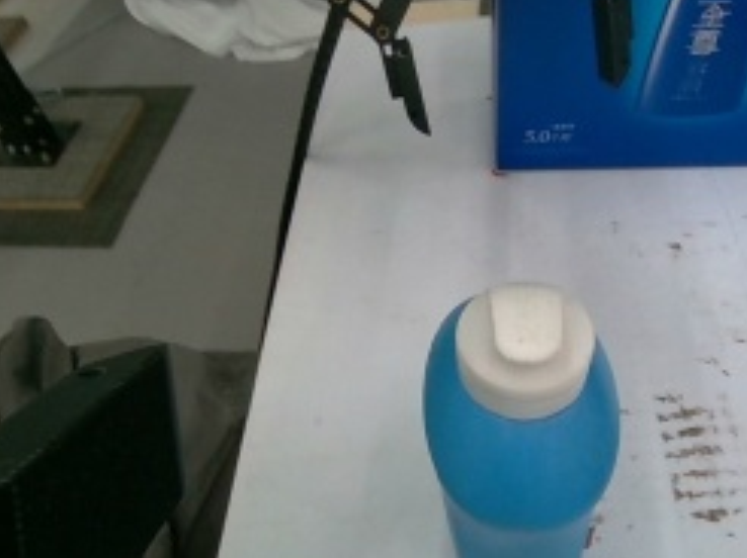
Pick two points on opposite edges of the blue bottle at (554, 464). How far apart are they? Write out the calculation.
Real size ≈ 4.4 cm
Endpoints: (446, 486), (615, 452)
Size in pixels = √((615 - 446)² + (486 - 452)²) = 172 px
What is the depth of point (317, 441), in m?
0.36
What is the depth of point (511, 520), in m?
0.17
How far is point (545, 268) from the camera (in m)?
0.42
